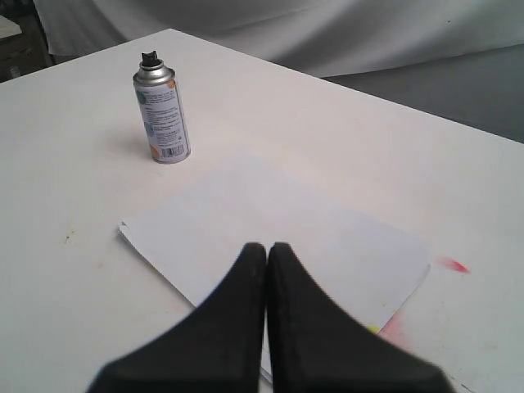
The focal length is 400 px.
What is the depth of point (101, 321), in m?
0.403
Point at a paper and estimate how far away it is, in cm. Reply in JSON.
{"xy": [368, 264], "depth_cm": 44.2}
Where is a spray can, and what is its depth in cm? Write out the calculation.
Pixel: (153, 81)
Opposite edges: (149, 53), (171, 162)
Apparent size = sqrt((171 - 149)^2 + (162 - 53)^2) = 111 px
Physical size ≈ 15.8 cm
Depth = focal length * physical size / apparent size = 400 * 15.8 / 111 = 56.9 cm
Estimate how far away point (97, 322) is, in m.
0.403
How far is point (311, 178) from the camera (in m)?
0.570
